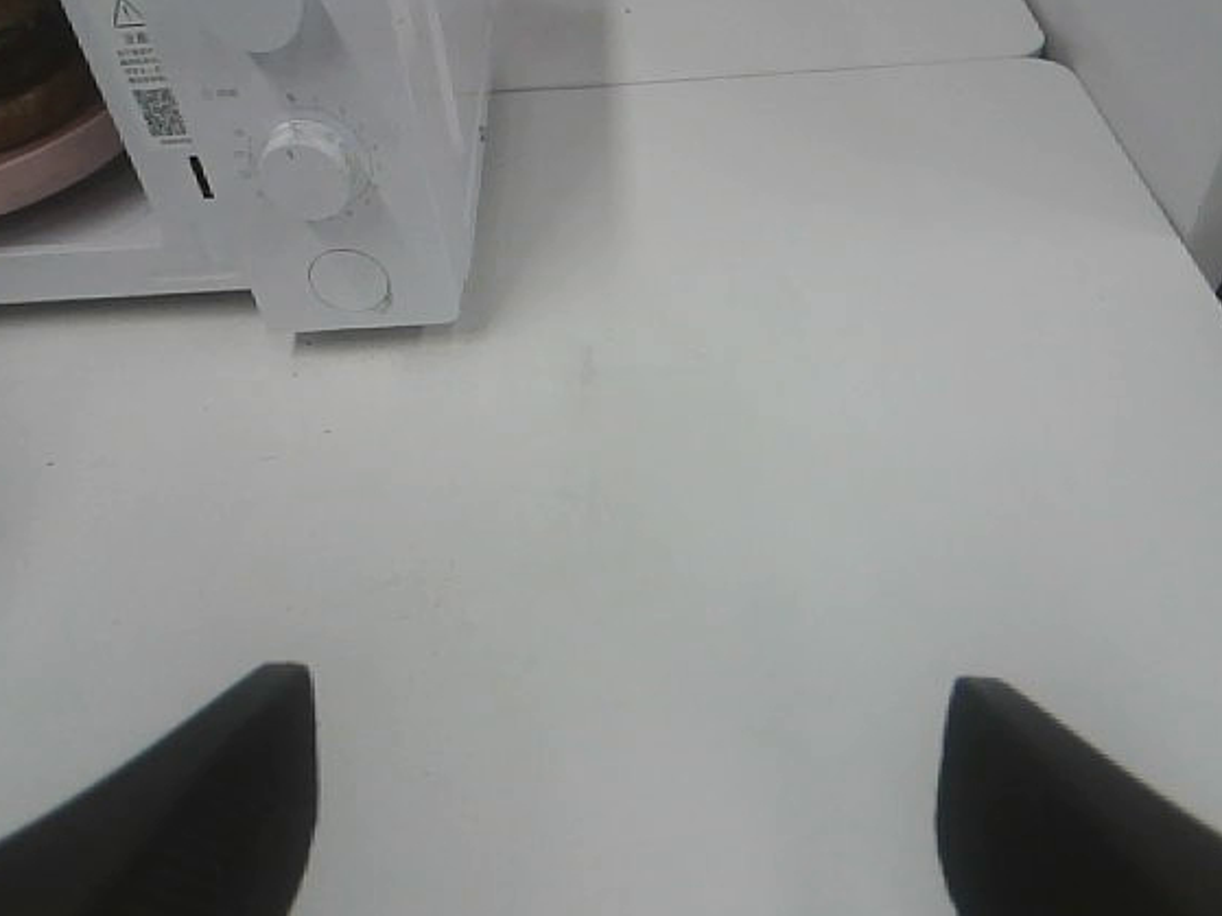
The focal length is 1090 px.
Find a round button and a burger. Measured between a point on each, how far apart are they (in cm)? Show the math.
Round button: at (346, 278), depth ≈ 49.6 cm
Burger: at (12, 71), depth ≈ 49.2 cm
Gap across the image ≈ 17.3 cm
Depth gap = 49.6 - 49.2 = 0.4 cm
Total distance = √(gap across the image² + depth gap²) = √(17.3² + 0.4²) = 17.3 cm
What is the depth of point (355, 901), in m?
0.359
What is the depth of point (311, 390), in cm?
52.0
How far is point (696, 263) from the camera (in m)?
0.565
